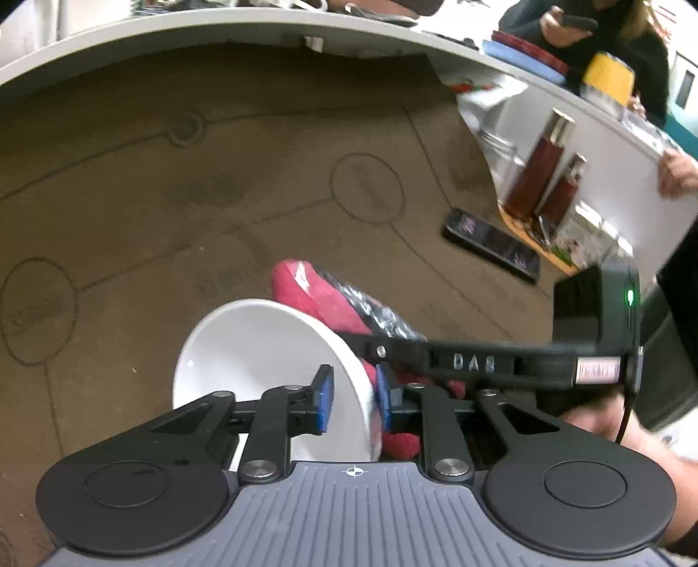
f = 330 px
Give the range difference of the counter at (175, 183) relative to pixel (324, 489). [centimetres] Number only.
Answer:
20.6
Which has the larger distance to the camera, the white bowl at (262, 362) or the black phone at (491, 242)?
Answer:
black phone
Is the camera more than 50 cm away from pixel (182, 72)?
Answer:
No
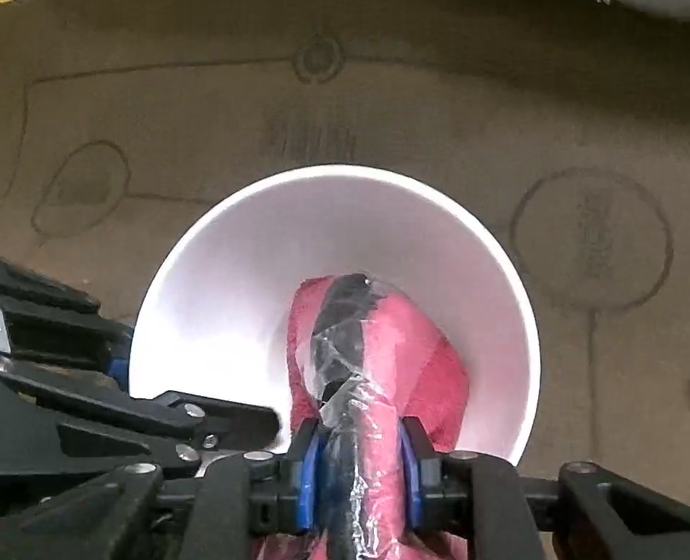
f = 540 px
Give the range difference of pixel (678, 355) relative to pixel (358, 353). [centimetres] Number only.
Answer:
11.1
Which has the larger distance to the camera, pixel (429, 85) or pixel (140, 126)?
Answer:
pixel (140, 126)
Is the camera more than 7.8 cm away from pixel (197, 269)?
Answer:
Yes
